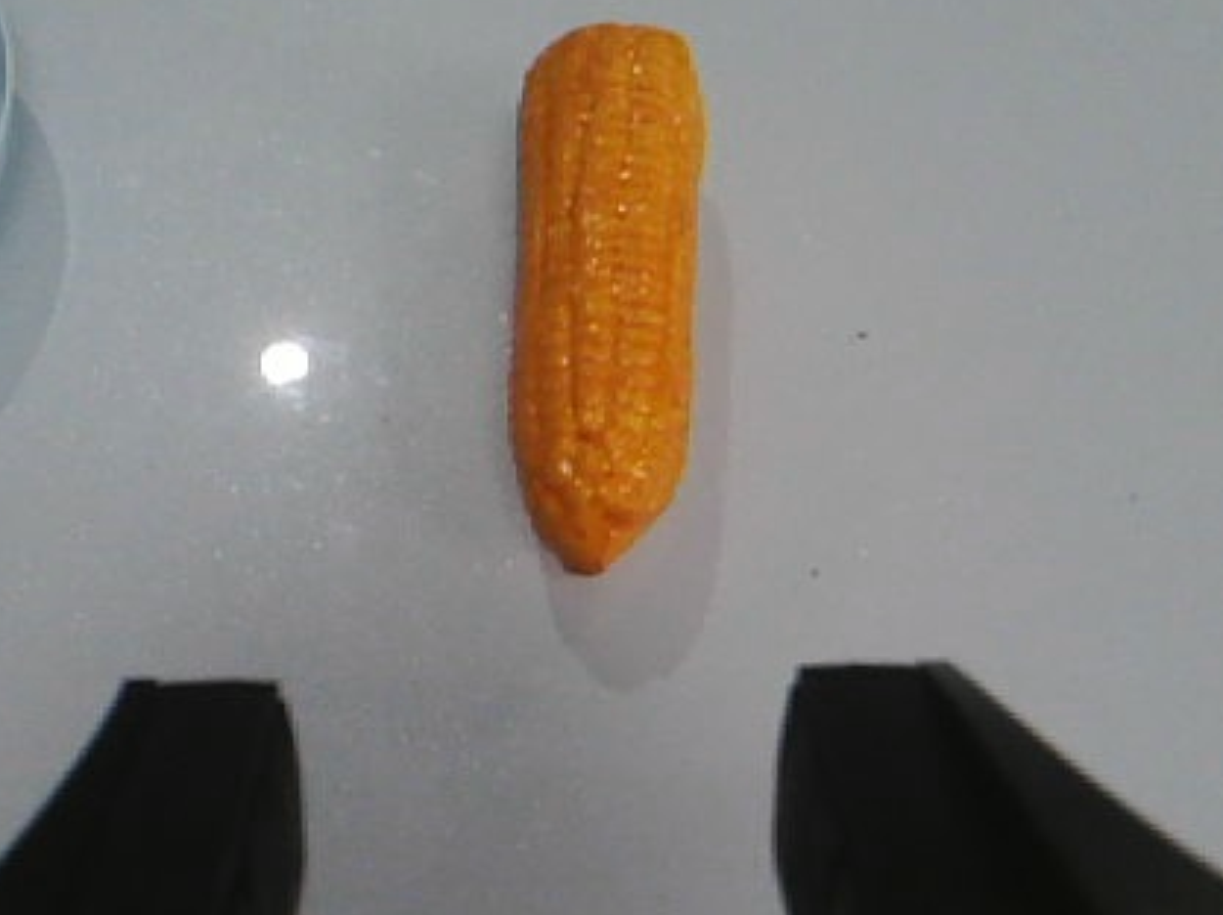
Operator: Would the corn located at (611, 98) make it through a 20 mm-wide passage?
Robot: no
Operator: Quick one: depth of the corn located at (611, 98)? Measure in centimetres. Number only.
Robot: 32.4
